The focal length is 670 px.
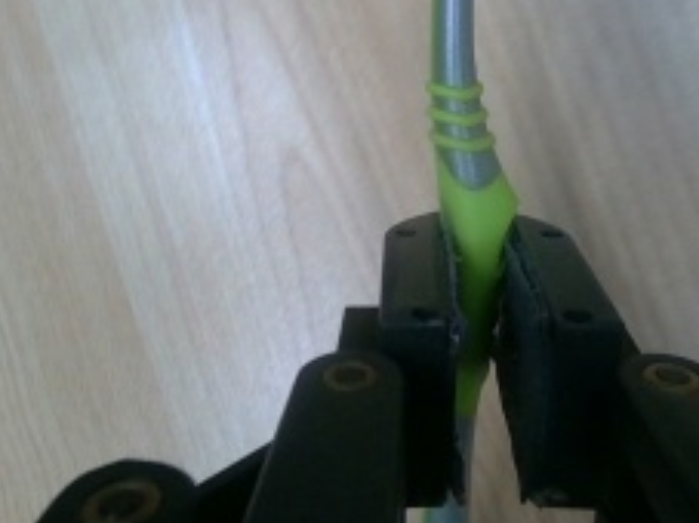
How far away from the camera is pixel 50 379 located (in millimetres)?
163

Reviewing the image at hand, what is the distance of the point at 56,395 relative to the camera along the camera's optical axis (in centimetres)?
16.3

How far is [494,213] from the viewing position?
9.4 cm

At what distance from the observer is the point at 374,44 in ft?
0.481

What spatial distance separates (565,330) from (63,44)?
5.43 inches

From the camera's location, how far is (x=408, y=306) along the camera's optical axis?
8.0 cm

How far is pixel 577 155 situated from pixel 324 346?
0.069 m

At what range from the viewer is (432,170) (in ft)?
0.477

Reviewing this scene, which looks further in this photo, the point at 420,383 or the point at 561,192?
the point at 561,192

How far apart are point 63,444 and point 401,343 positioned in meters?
0.118

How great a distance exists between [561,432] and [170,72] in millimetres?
120

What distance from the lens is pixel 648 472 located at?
0.062 m

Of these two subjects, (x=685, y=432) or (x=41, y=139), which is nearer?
(x=685, y=432)

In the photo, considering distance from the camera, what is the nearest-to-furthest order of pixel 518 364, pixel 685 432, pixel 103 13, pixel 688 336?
pixel 685 432 → pixel 518 364 → pixel 688 336 → pixel 103 13

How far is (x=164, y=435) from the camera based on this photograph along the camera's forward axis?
15.9cm

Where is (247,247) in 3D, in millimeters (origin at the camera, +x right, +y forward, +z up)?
(-22, 154, 3)

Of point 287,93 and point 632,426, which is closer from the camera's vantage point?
point 632,426

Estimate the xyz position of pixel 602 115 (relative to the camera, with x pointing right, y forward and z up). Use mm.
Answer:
(54, 138, 31)

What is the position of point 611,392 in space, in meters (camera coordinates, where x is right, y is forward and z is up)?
(0.030, 0.073, -0.015)

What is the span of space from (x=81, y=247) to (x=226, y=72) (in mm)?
53

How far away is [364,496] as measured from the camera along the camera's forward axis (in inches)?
2.20

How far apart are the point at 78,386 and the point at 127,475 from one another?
0.354 feet

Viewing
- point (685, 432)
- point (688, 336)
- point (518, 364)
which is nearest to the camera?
point (685, 432)
